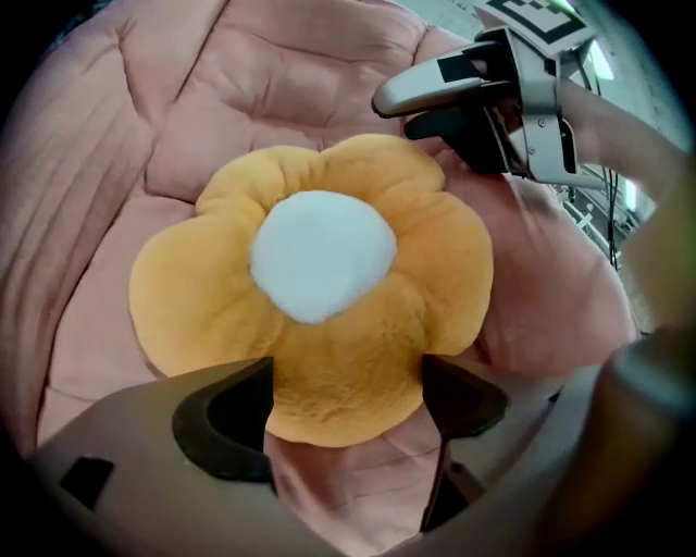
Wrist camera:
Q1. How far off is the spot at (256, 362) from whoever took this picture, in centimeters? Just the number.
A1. 8.8

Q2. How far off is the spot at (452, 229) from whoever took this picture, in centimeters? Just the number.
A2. 11.4

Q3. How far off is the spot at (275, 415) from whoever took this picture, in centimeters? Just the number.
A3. 9.7

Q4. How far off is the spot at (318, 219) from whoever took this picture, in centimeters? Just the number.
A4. 12.2

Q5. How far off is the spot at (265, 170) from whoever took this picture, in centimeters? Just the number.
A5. 12.4

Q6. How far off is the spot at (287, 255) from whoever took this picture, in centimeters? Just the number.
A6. 12.0

